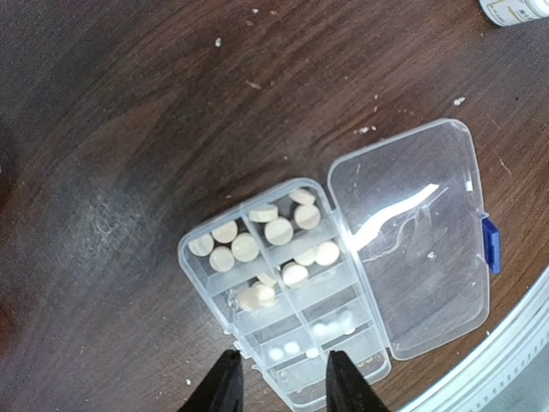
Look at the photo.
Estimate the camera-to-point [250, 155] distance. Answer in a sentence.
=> I'd estimate 12.1cm.
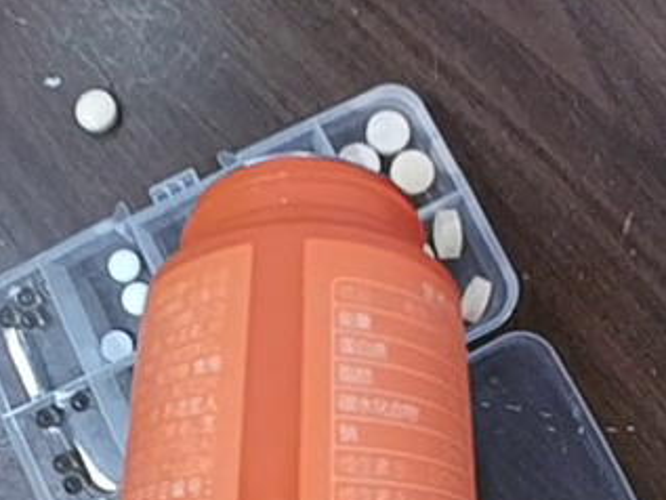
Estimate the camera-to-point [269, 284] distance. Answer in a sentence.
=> I'd estimate 9.0cm.
